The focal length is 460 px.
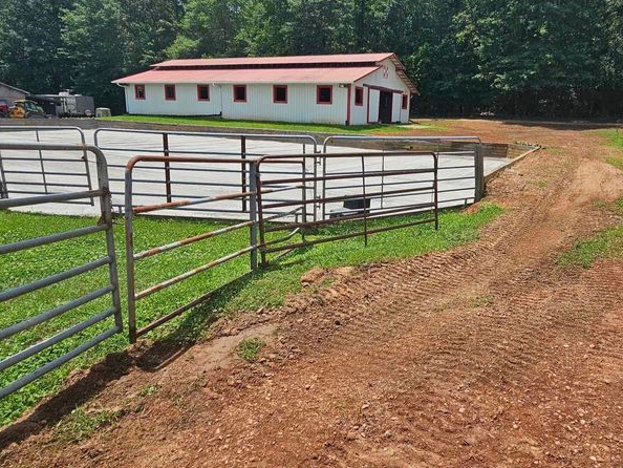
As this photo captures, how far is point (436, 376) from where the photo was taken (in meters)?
3.37

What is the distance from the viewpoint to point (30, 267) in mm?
6075

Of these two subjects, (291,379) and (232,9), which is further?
(232,9)

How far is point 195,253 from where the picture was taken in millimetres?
6491

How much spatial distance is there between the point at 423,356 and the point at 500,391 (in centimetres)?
68

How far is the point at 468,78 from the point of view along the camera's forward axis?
36776 mm

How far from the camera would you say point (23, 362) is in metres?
3.91

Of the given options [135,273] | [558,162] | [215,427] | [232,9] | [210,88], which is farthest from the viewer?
[232,9]

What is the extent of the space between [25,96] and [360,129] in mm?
42278

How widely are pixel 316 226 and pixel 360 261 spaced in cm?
136

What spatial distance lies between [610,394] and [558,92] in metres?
38.4

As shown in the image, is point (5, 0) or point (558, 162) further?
point (5, 0)

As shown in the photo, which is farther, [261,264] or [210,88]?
[210,88]

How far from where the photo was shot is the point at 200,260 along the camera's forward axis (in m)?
6.17

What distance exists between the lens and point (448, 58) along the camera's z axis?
3817 centimetres

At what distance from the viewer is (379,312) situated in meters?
4.51

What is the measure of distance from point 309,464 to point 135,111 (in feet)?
130

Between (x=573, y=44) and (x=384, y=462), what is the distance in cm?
3569

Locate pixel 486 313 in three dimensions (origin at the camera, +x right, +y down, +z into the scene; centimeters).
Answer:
(169, 75, 430)

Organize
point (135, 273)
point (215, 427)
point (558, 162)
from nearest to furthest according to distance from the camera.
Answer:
point (215, 427)
point (135, 273)
point (558, 162)

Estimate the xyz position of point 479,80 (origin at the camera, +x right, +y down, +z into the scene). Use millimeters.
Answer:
(14162, -12870, 36313)

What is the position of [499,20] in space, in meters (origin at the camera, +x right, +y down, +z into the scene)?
(14.03, -15.86, 31.77)

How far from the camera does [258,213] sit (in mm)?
5539
